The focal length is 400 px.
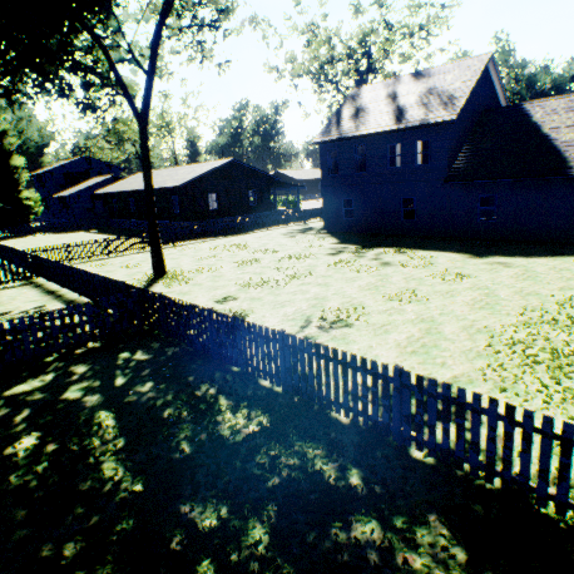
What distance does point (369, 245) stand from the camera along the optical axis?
80.2 feet

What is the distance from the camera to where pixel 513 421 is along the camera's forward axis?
4932mm

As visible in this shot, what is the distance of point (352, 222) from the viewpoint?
30.3 m

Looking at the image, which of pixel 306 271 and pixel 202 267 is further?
pixel 202 267

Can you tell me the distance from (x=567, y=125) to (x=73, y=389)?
26.5 m

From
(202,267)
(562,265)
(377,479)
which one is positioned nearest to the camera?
(377,479)

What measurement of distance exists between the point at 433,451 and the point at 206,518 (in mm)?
3239

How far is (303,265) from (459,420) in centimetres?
1490

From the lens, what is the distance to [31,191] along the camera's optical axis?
50244mm

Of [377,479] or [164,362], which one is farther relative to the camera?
[164,362]

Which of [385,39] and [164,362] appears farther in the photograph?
[385,39]

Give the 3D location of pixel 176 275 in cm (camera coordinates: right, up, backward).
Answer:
(-545, 60, -1958)

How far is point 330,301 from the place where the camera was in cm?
1379

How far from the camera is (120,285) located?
1316 centimetres

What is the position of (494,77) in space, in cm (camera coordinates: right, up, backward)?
(1414, 1434, -2710)

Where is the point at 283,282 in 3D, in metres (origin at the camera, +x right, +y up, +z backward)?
(-0.14, 0.20, -16.78)

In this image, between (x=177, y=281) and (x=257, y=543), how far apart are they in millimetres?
14814

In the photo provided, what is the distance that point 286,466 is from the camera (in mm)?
5992

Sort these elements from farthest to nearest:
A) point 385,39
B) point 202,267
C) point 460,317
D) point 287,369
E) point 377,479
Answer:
1. point 385,39
2. point 202,267
3. point 460,317
4. point 287,369
5. point 377,479

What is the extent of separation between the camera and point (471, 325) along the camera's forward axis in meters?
10.8

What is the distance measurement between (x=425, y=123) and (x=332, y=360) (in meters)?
22.3

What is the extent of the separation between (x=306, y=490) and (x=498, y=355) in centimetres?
581

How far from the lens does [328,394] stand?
7150 mm
